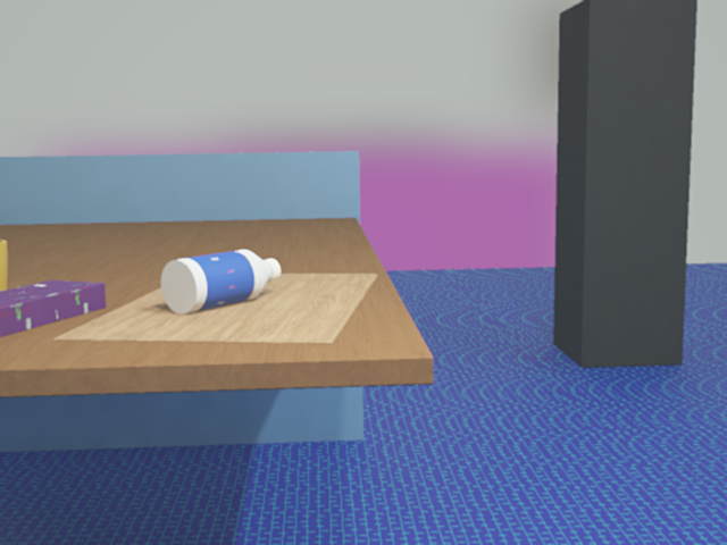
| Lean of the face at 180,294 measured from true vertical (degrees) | 0 |
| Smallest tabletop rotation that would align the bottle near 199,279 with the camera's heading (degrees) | 38 |
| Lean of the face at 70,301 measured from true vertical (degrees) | 0 |
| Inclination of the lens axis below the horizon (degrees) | 9 |
